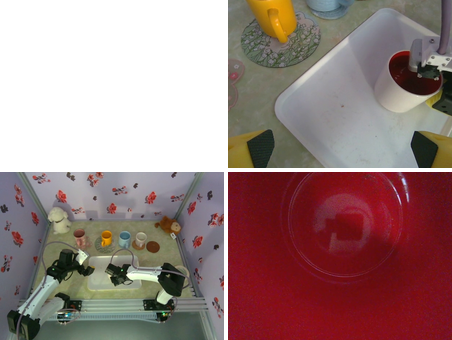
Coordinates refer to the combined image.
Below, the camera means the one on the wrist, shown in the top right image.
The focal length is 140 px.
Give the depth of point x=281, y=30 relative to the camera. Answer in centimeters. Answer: That's 26.2 cm.
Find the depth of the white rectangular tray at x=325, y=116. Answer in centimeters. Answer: Roughly 26.0 cm.
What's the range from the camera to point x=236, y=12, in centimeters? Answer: Somewhere near 36.5 cm.
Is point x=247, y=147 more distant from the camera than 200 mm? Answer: no
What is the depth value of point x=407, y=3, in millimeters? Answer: It's about 412 mm away.
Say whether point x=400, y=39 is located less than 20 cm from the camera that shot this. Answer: no
